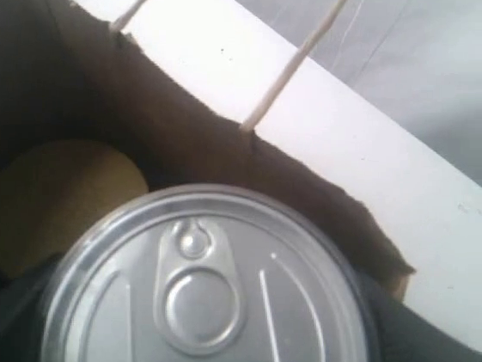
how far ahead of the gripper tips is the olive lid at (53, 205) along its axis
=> Around 11.1 cm.
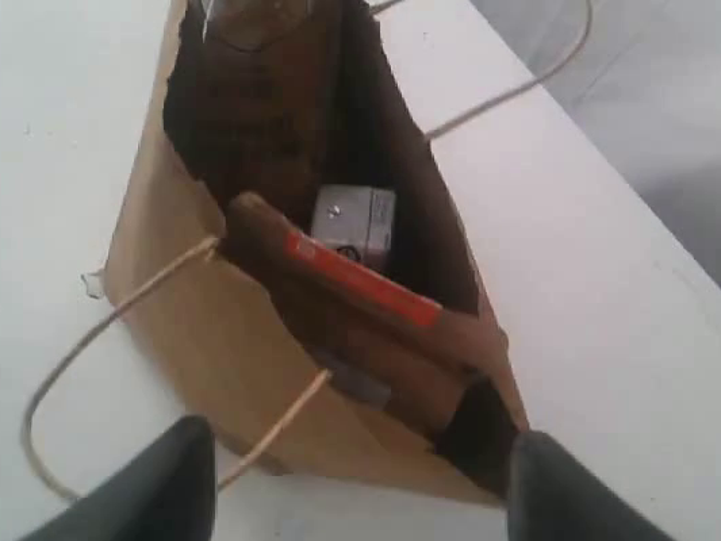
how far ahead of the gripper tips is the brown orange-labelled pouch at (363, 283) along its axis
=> Around 14.2 cm.
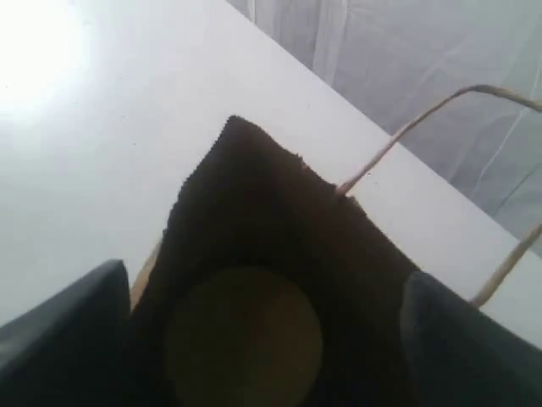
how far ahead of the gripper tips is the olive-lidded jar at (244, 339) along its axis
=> Around 9.2 cm.
